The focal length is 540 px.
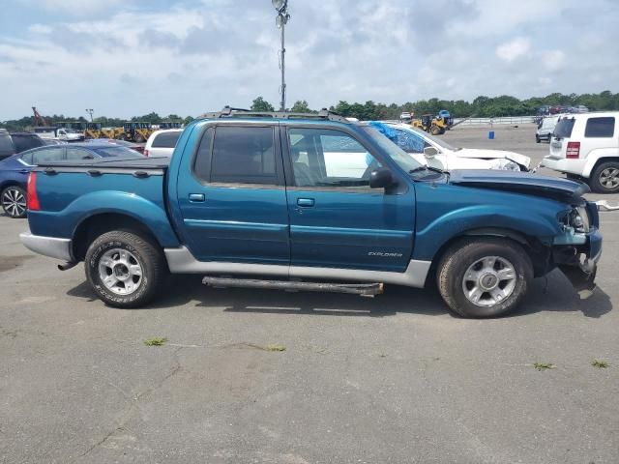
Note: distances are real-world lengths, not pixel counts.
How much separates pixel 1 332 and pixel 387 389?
3454mm

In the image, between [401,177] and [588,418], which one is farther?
[401,177]

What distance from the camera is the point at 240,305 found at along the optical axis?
17.7 ft

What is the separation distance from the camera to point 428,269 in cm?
493

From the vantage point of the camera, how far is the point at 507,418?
3.34 metres

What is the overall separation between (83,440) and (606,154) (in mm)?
12532

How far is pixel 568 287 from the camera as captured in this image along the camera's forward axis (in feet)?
19.1

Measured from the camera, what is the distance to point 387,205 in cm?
478

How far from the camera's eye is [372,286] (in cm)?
484

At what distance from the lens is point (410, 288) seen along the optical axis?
5883mm

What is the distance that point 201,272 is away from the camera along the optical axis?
5.24 metres

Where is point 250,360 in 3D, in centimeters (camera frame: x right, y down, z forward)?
(-45, 99, 421)

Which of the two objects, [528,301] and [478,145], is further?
[478,145]

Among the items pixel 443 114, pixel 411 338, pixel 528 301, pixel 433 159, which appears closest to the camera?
pixel 411 338

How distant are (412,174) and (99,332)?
3.14 m

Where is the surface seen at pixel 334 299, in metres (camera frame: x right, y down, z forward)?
(0.25, 0.68, 5.54)

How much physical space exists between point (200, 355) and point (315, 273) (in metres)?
1.32

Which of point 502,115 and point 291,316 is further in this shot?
point 502,115

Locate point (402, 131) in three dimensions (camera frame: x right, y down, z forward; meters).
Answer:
(2.00, -2.14, 11.63)

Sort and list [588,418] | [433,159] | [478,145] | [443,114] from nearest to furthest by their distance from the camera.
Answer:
[588,418]
[433,159]
[478,145]
[443,114]

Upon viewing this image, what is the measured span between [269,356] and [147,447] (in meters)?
1.35

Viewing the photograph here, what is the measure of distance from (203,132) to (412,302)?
2.64m

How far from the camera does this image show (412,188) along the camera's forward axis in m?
4.79
